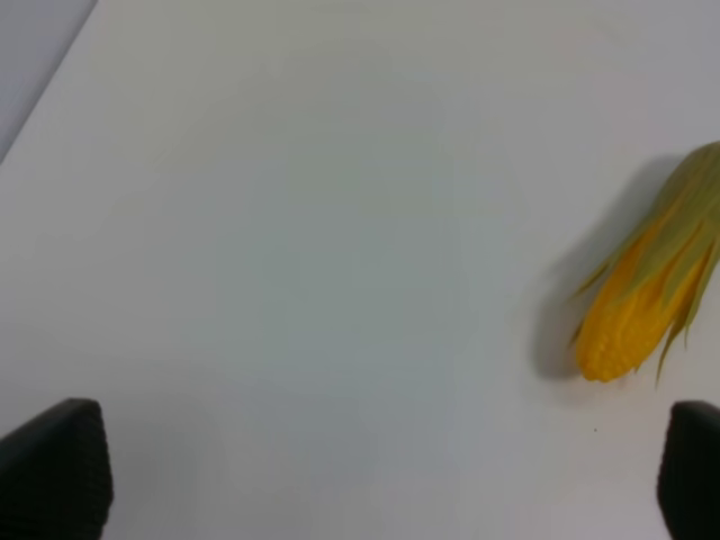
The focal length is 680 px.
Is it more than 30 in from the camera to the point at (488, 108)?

no

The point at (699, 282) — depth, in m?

about 0.368 m

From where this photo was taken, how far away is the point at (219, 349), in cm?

about 38.5 cm

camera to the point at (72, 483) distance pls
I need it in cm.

about 10.9 cm

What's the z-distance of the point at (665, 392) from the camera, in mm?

about 385 mm

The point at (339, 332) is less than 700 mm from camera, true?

yes

